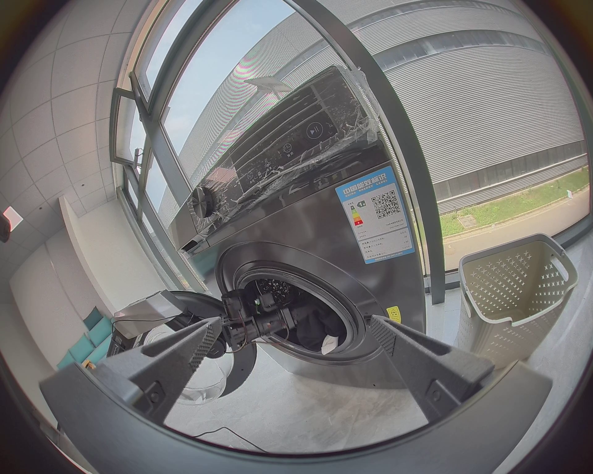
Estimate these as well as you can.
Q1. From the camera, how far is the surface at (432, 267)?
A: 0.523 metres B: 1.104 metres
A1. A

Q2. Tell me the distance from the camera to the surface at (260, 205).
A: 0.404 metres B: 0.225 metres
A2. B

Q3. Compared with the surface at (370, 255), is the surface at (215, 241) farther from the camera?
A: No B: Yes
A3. B

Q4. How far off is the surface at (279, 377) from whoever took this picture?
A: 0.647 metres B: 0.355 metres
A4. A

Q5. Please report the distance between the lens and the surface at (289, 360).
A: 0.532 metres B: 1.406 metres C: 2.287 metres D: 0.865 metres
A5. A

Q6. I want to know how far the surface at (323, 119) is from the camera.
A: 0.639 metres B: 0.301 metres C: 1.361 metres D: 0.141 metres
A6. D

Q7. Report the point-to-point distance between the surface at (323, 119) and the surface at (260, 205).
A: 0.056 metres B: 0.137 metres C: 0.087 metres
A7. B

